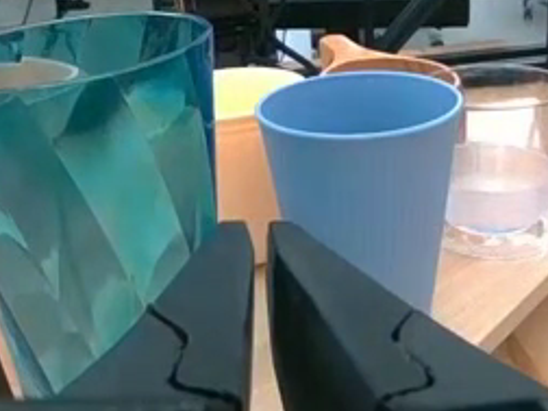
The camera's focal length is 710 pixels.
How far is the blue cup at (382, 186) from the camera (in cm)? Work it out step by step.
Real size ≈ 6.8 cm
Endpoints: (272, 171), (446, 196)
Apparent size = √((446 − 272)² + (196 − 171)²) = 176 px
Distance from the camera = focal length × real size / apparent size = 710 × 6.8 / 176 = 27.4 cm
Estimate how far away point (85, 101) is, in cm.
17.1
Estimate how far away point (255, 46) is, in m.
0.753
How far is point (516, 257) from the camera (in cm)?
35.9
